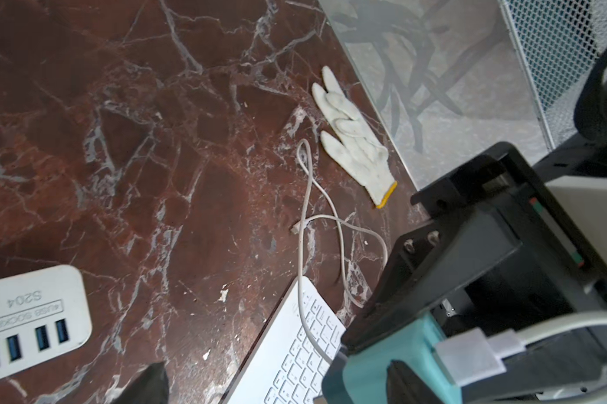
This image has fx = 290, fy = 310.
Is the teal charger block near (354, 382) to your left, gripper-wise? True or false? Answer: False.
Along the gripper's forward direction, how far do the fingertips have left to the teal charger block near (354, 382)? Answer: Roughly 0.8cm.
